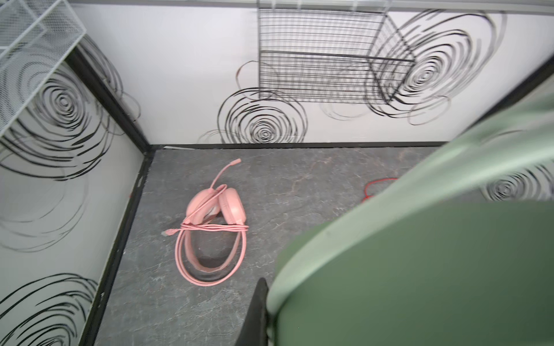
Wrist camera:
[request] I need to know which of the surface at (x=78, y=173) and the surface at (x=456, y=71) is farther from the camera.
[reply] The surface at (x=456, y=71).
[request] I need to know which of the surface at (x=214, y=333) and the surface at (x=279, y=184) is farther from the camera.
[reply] The surface at (x=279, y=184).
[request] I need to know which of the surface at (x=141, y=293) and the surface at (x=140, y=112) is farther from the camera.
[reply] The surface at (x=140, y=112).
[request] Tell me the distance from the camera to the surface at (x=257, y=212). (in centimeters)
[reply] About 58.1 cm.
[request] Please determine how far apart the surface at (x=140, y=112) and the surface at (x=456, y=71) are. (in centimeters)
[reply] About 95.0 cm.
